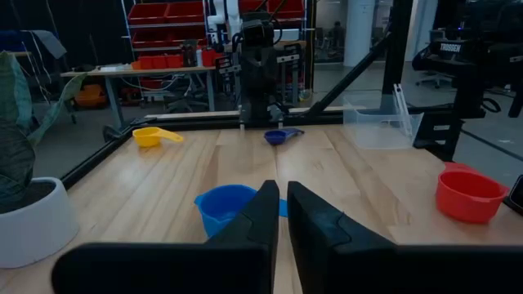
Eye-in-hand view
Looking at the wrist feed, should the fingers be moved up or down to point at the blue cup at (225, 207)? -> The answer is down.
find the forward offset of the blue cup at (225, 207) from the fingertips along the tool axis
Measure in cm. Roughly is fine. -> 23 centimeters forward.
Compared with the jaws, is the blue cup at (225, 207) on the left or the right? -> Left, as far as I can tell.
